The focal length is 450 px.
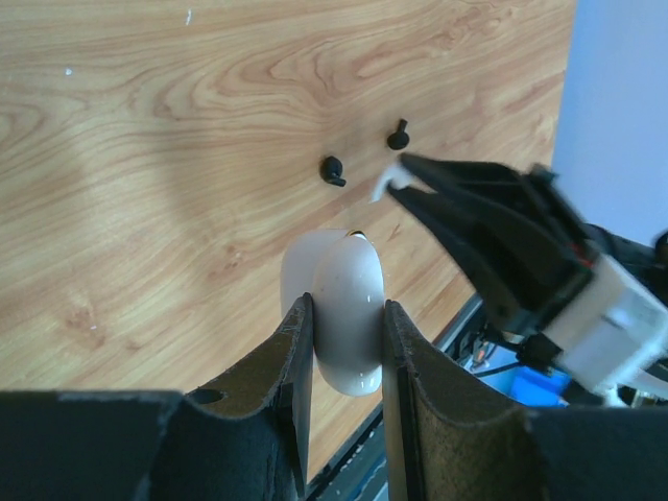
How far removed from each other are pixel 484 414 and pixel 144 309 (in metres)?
0.224

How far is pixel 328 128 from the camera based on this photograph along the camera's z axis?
32.3 centimetres

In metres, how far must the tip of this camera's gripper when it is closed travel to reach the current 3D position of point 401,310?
0.023

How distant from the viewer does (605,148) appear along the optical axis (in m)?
0.771

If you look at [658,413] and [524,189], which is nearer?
[658,413]

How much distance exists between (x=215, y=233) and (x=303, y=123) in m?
0.095

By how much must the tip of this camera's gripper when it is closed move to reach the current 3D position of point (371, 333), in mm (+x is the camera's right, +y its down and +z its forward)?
(6, 6, -15)

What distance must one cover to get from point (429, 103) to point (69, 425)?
431mm

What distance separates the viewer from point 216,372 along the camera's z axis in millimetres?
306

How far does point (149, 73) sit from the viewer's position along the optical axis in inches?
8.57

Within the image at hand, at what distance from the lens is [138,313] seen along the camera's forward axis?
24.8 centimetres

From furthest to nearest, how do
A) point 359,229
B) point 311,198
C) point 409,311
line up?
point 409,311
point 359,229
point 311,198

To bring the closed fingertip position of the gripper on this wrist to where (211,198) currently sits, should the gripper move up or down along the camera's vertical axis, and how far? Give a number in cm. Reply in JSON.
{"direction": "up", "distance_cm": 4.9}

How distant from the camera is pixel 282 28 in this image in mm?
269

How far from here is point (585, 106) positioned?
75.9cm

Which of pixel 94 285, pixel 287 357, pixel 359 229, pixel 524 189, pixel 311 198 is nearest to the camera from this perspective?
pixel 287 357

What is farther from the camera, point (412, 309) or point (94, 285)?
point (412, 309)

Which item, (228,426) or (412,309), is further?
(412,309)

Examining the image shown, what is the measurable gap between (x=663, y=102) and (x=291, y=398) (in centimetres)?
85.0

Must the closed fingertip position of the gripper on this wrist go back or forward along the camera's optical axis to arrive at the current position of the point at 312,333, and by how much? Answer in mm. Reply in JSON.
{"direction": "back", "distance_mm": 20}

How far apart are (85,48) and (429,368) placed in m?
0.195

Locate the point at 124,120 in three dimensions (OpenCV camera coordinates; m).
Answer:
(-0.098, -0.061, 0.215)

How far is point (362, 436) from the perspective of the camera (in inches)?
20.41

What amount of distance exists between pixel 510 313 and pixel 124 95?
231 millimetres

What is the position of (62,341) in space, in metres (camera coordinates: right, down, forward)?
(-0.130, 0.044, 0.220)

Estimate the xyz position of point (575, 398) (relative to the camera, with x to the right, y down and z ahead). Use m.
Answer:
(0.121, 0.074, 0.219)

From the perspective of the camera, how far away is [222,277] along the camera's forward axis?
11.30 inches
